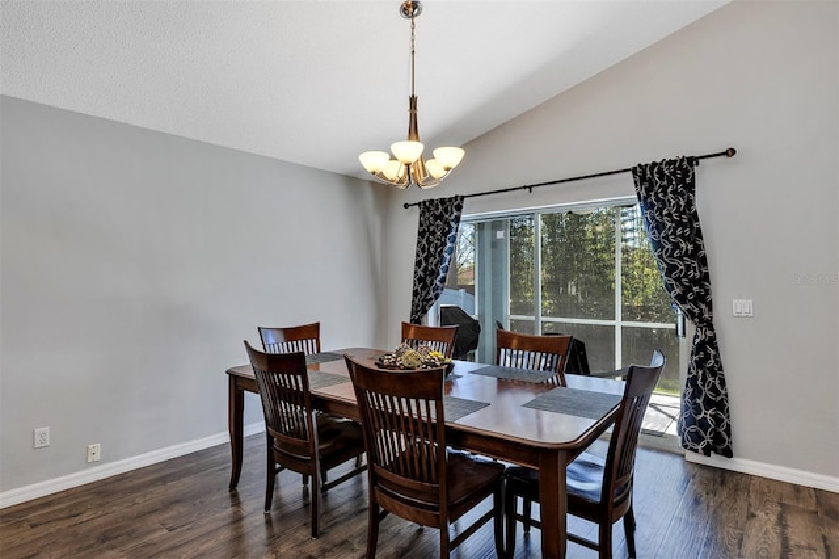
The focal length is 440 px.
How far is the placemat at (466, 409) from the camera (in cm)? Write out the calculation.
Edge pixels: (444, 397), (489, 405)
Physical size ≈ 20.2 cm
Apparent size = √((489 − 444)² + (405 − 397)²) = 46 px
Depth = focal length × physical size / apparent size = 440 × 20.2 / 46 = 193.2 cm
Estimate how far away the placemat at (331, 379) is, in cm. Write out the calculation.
Edge pixels: (308, 380), (349, 380)
Physical size ≈ 22.8 cm
Apparent size = 349 − 308 = 41 px
Depth = focal length × physical size / apparent size = 440 × 22.8 / 41 = 244.7 cm
